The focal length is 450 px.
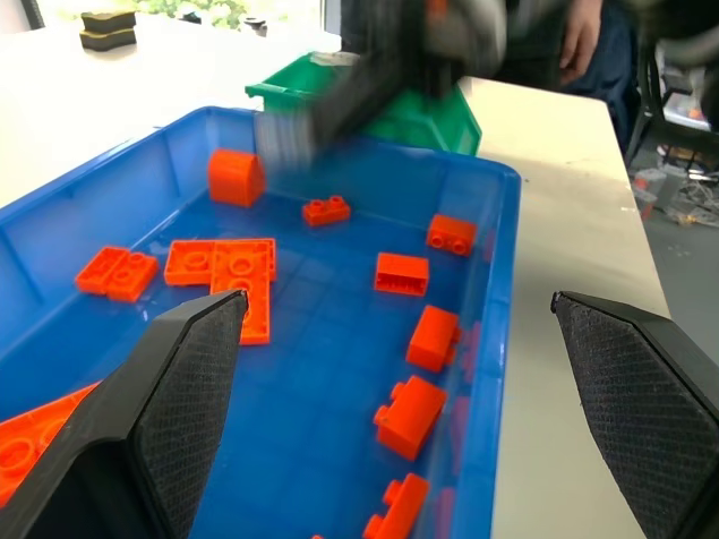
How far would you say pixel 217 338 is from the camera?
0.084 m

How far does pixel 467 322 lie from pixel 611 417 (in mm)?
157

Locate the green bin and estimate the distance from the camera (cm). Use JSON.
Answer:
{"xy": [417, 117], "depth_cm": 29.2}

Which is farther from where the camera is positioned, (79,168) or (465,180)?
(465,180)

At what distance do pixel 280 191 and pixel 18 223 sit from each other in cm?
16.6

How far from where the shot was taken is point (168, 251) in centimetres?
27.3

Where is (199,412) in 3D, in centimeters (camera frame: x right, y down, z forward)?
(-2.7, 2.4, 7.4)

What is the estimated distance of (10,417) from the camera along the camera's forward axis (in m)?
0.183

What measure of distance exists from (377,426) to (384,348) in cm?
4.4

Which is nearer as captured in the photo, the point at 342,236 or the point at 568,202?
the point at 342,236

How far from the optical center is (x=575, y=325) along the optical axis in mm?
92

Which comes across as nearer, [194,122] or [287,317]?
[287,317]

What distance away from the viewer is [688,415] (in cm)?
6.0

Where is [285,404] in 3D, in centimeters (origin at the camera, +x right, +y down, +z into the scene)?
(-3.3, 6.1, 19.9)

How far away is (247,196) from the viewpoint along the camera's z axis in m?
0.311

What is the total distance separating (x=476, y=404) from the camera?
5.74 inches

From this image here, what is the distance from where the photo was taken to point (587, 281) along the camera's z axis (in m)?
0.299

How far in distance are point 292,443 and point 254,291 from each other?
0.083 metres
